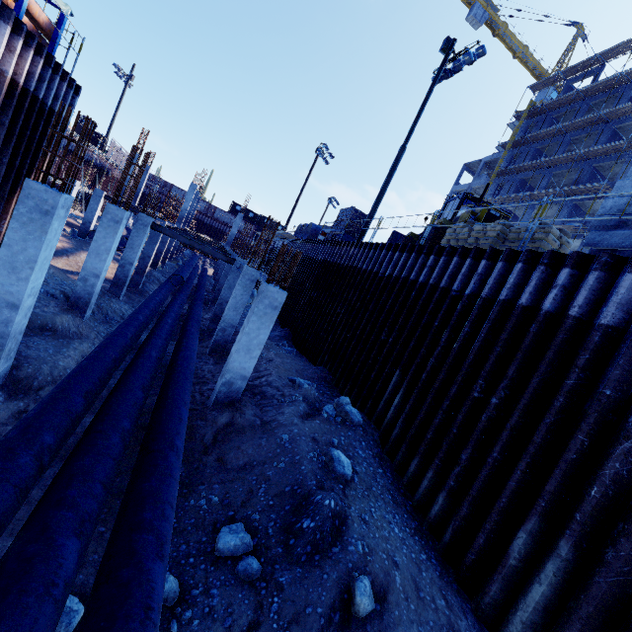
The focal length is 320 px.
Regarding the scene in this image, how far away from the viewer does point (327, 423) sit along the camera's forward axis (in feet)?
27.2

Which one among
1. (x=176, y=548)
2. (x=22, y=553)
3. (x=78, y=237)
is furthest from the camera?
(x=78, y=237)

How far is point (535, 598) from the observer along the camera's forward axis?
466 centimetres

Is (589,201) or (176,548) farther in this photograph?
(589,201)

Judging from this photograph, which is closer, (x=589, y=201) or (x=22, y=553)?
(x=22, y=553)

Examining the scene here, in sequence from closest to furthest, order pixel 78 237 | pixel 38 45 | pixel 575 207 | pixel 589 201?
pixel 38 45 → pixel 78 237 → pixel 589 201 → pixel 575 207

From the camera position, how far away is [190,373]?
7.98 metres

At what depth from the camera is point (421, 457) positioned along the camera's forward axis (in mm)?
7379

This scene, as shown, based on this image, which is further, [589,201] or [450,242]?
[589,201]

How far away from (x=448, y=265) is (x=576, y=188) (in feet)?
105

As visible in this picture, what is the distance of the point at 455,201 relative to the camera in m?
16.2

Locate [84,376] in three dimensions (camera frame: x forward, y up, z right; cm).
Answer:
(580, -112, -425)

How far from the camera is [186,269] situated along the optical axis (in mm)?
20062

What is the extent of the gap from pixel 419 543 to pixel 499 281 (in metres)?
5.81

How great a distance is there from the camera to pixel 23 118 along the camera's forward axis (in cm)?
882

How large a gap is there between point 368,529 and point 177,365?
5674 mm

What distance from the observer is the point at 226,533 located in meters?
5.25

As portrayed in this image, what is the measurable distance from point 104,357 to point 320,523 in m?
5.47

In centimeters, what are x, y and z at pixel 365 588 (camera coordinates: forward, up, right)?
(451, -388, 71)

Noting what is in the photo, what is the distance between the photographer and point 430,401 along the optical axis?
7.74 meters

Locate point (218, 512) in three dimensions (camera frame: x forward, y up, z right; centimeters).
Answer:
(578, -359, -178)

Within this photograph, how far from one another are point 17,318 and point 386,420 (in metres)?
8.93

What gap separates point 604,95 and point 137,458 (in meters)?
50.5
